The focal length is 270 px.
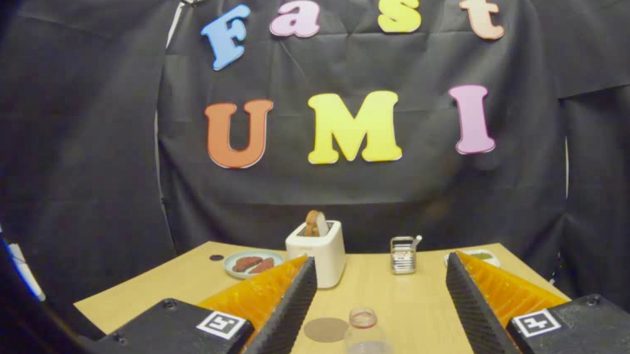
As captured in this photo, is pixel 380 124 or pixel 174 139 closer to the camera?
pixel 380 124

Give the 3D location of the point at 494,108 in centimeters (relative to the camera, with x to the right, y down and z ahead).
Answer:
(65.0, -28.8, 82.1)

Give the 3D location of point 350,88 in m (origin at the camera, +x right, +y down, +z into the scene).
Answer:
(0.127, -0.393, 1.003)

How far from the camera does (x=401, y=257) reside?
703 millimetres

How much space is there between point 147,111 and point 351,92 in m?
0.996

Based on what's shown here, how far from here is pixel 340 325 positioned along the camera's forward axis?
0.492m

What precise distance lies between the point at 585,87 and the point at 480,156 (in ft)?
1.792

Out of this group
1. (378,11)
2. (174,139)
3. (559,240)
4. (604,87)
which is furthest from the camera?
(174,139)

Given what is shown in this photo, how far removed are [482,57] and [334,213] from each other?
3.021 ft

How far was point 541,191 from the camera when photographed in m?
0.773

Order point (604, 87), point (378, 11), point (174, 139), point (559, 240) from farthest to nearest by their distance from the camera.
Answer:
point (174, 139)
point (378, 11)
point (559, 240)
point (604, 87)

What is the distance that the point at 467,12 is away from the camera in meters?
0.855

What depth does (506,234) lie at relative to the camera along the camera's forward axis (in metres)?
0.824

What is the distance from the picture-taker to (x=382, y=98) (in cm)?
96.0

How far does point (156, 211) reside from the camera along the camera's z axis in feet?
3.772

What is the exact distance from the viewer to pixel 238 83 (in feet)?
3.745

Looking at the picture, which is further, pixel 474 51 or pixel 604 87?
pixel 474 51

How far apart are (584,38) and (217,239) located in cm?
182.2

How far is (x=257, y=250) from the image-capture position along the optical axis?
36.07 inches

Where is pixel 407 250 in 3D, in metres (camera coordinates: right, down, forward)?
(0.244, 0.237, 0.703)

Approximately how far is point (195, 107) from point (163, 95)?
227mm

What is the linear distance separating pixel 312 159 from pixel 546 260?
108.0 cm

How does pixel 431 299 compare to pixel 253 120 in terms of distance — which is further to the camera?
pixel 253 120
